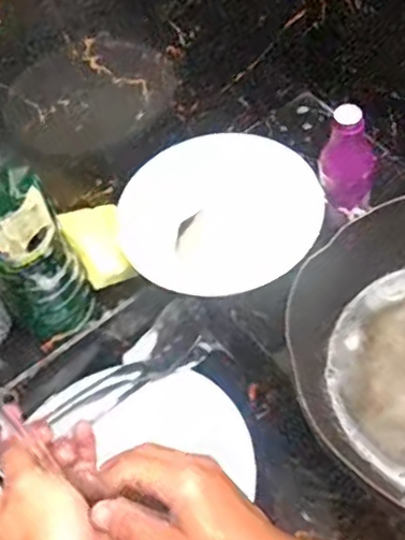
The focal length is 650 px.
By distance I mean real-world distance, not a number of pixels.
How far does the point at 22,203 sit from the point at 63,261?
0.287 feet

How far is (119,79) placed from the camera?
630 mm

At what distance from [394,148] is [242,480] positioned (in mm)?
392

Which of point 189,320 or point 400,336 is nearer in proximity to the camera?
point 400,336

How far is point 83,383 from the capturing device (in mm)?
712

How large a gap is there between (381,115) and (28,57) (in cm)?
38.5

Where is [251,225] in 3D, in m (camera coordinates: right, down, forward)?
(0.054, -0.048, 0.695)

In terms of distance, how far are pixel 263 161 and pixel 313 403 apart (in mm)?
255

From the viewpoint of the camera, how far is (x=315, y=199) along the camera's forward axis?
66.0 cm

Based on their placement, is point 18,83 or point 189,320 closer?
point 18,83

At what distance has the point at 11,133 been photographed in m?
0.598

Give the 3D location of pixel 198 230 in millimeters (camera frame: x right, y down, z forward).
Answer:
(-4, -45, 715)

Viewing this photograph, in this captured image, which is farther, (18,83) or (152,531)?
(18,83)

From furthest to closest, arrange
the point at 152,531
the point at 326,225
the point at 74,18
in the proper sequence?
the point at 326,225, the point at 74,18, the point at 152,531

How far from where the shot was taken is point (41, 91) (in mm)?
592

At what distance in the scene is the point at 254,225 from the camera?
695 millimetres

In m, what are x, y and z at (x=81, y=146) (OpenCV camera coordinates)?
(-0.120, -0.125, 0.659)

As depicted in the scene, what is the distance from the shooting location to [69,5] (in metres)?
0.552

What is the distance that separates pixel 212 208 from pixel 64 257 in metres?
0.174

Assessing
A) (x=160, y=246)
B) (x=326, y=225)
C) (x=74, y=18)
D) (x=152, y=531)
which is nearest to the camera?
(x=152, y=531)

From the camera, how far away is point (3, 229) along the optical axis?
1.762 feet

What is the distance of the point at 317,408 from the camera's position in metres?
0.566

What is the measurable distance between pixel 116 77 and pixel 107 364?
298 mm
